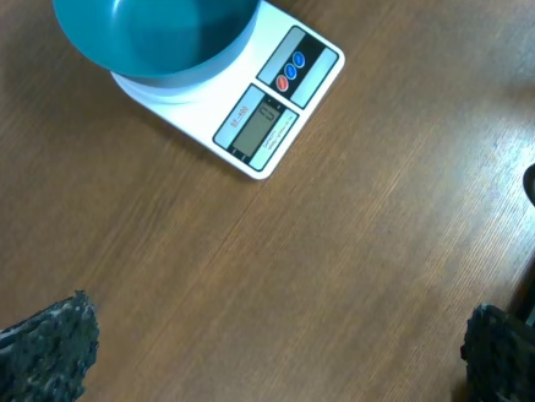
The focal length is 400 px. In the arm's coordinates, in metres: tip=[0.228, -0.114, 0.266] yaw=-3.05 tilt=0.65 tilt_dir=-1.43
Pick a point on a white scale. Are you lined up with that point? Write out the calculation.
White scale: at (243, 112)
Where the gripper would land if it went straight down: (298, 277)
Error right in the image ≈ -0.053 m
Error up in the image ≈ 0.153 m
Image right, in the arm's axes = (cos(yaw), sin(yaw)) = (cos(-3.05), sin(-3.05)) = (-0.996, -0.091)
Image up, in the arm's axes = (-sin(yaw), cos(yaw)) = (0.091, -0.996)
Move = error right * image right + error up * image up = -0.053 * (-0.996, -0.091) + 0.153 * (0.091, -0.996) = (0.067, -0.148) m
Goal = tip + move = (0.228, -0.114) + (0.067, -0.148) = (0.295, -0.262) m
Length of the move = sqrt(0.067^2 + (-0.148)^2) = 0.162 m
Lined up (within 0.02 m)? 0.162 >= 0.02, so no
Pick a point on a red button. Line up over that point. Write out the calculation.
Red button: at (283, 83)
Where the gripper would land if it went straight down: (298, 277)
Error right in the image ≈ -0.015 m
Error up in the image ≈ 0.182 m
Image right, in the arm's axes = (cos(yaw), sin(yaw)) = (cos(-3.05), sin(-3.05)) = (-0.996, -0.091)
Image up, in the arm's axes = (-sin(yaw), cos(yaw)) = (0.091, -0.996)
Move = error right * image right + error up * image up = -0.015 * (-0.996, -0.091) + 0.182 * (0.091, -0.996) = (0.032, -0.180) m
Goal = tip + move = (0.228, -0.114) + (0.032, -0.180) = (0.260, -0.294) m
Length of the move = sqrt(0.032^2 + (-0.180)^2) = 0.183 m
Lined up already (within 0.02 m)? 0.183 >= 0.02, so no
